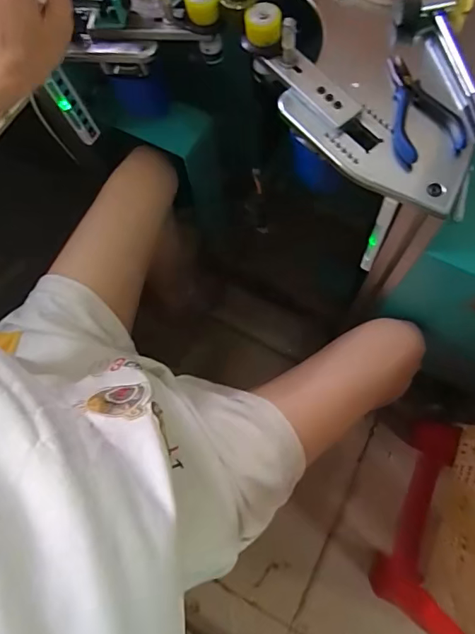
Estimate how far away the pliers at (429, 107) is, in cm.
45.6
